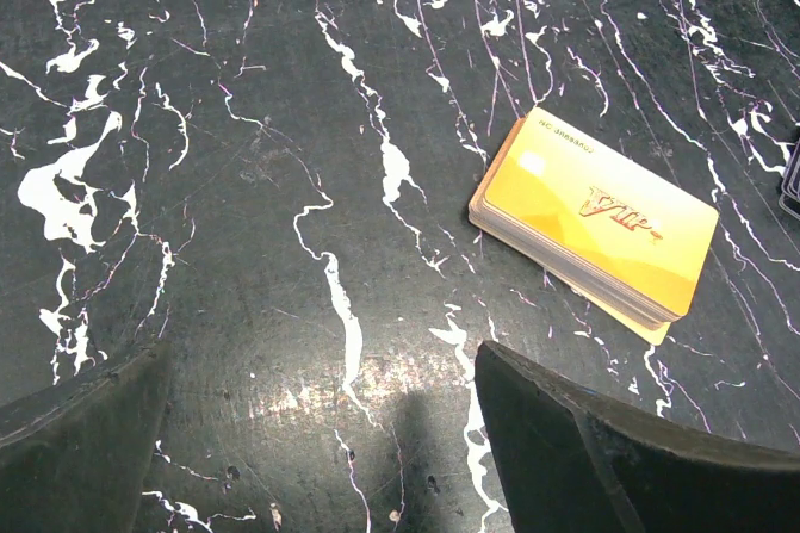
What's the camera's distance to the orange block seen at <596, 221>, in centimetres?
19.5 cm.

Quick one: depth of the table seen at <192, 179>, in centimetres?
19.4 cm.

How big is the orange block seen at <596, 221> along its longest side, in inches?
3.5 in.

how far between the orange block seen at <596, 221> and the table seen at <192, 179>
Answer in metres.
0.154 m.

